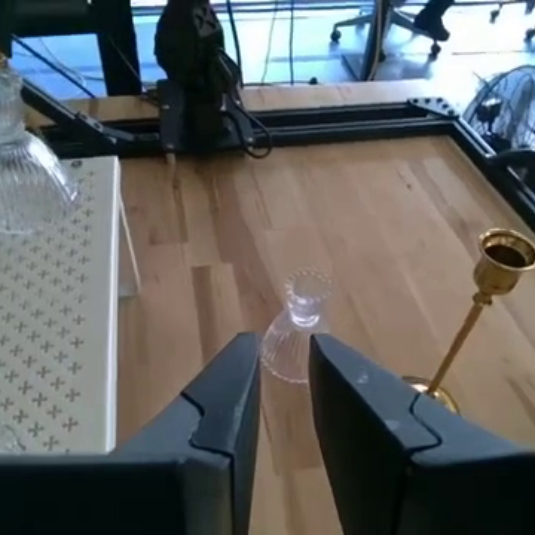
Q1. How far forward along the approach axis does the gold candle stick holder seen at [508, 250] sit relative to the gripper's fingertips? Answer in m.
A1. around 0.166 m

Q2. With respect to the gripper, is the gold candle stick holder seen at [508, 250] located on the left or on the right?
A2. right

